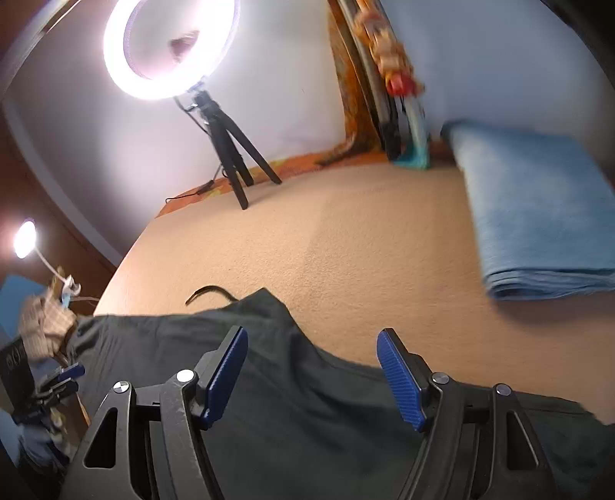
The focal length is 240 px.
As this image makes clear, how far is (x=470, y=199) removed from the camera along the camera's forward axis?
173 millimetres

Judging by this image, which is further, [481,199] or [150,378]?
[150,378]

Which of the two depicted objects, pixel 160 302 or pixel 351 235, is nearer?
pixel 351 235

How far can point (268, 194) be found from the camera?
0.366m

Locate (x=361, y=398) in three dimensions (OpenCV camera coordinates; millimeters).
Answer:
(33, 86, 133)

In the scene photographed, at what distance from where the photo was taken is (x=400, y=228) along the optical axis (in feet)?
0.742

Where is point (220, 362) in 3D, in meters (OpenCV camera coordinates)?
(-0.034, 0.036, 0.079)

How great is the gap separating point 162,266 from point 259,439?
0.352 metres

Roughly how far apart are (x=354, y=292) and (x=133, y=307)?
0.379m

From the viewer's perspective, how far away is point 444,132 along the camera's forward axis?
0.252 meters

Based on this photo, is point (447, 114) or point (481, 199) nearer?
point (481, 199)

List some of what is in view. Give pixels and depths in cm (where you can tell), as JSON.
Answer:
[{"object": "folded light-blue denim garment", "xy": [538, 215]}, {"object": "black tripod", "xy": [230, 146], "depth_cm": 32.2}]

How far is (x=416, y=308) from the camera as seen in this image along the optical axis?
0.171 m

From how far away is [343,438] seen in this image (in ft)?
0.405

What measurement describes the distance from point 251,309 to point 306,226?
0.402ft

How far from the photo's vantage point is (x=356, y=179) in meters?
0.307

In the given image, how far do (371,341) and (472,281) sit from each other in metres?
0.099

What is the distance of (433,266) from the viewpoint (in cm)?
18.7
